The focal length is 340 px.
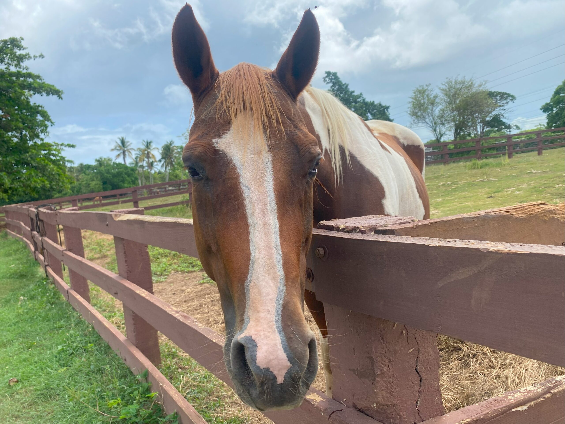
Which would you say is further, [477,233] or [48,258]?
[48,258]

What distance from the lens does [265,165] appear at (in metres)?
1.26

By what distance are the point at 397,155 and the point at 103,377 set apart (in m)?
3.43

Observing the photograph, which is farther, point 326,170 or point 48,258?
point 48,258

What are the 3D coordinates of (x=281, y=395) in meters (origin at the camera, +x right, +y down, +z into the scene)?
(0.00, 0.49, 0.91)

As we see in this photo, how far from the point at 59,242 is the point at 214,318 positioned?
10.8ft

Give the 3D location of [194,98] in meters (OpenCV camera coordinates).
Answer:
(-0.44, -0.57, 1.71)

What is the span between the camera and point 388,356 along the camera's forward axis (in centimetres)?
99

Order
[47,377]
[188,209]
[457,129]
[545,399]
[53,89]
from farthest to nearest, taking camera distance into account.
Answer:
[457,129] > [53,89] > [188,209] > [47,377] > [545,399]

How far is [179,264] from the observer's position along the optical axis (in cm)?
706

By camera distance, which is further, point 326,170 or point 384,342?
point 326,170

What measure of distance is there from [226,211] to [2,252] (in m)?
12.6

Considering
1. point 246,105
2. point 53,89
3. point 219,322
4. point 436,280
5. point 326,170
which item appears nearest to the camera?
point 436,280

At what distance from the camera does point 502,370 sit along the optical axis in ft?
8.11

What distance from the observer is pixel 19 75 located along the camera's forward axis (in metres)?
18.2

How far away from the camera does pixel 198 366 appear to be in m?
3.12

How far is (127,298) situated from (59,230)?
3213mm

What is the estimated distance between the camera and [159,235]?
7.41 ft

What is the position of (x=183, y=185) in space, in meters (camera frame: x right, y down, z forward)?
(-5.26, -1.39, 18.23)

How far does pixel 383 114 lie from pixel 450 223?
43410 mm

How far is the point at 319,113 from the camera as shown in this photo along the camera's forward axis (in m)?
2.41

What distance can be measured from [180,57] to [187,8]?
206 mm

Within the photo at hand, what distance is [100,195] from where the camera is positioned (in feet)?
48.5
